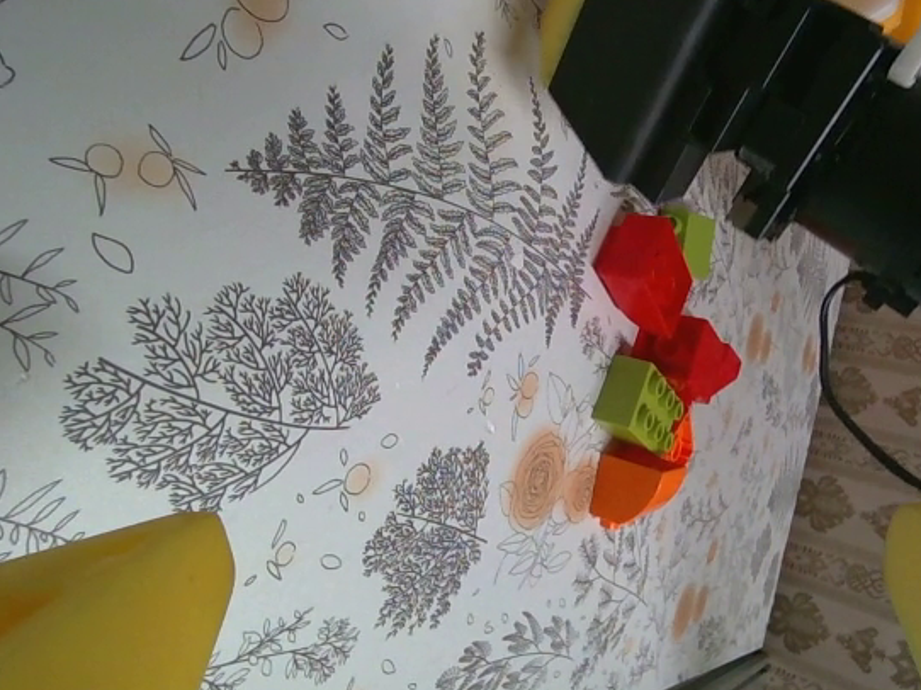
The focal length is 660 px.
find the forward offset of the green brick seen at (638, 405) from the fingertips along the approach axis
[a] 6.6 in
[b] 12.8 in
a
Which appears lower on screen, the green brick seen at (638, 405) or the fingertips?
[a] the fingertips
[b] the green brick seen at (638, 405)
a
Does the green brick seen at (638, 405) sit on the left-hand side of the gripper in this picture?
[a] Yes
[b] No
b
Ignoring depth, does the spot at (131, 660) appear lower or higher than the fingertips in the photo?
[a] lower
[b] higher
a
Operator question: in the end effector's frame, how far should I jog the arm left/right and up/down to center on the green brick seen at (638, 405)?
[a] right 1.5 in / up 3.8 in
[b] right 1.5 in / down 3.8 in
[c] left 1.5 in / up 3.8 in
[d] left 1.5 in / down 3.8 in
b
